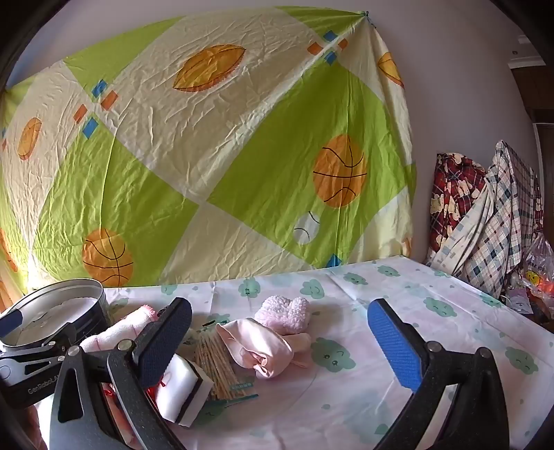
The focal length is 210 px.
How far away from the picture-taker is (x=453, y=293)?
291 millimetres

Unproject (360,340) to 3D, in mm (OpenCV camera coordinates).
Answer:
(105, 133, 239)

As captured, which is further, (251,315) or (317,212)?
(317,212)

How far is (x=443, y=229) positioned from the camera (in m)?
0.501

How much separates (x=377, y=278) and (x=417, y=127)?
0.471 metres

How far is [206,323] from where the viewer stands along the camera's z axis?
0.971 feet

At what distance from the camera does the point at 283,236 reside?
1.494ft

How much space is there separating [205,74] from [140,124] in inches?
6.46

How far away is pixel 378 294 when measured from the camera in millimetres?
346

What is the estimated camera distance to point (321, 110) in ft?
1.308

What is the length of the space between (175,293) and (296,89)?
496mm

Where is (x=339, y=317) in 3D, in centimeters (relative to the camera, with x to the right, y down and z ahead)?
(8.9, 11.9, 29.5)

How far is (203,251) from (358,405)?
0.392 metres

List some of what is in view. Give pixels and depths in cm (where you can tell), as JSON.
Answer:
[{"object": "white sponge block", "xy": [187, 387]}, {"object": "tin", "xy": [93, 307]}, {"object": "ball-patterned sheet", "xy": [207, 155], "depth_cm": 36.4}, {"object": "pale pink cloth", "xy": [256, 342], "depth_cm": 20.8}]

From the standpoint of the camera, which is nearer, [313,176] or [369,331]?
[369,331]

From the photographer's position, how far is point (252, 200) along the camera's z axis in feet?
1.399

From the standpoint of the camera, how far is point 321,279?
42.3 centimetres
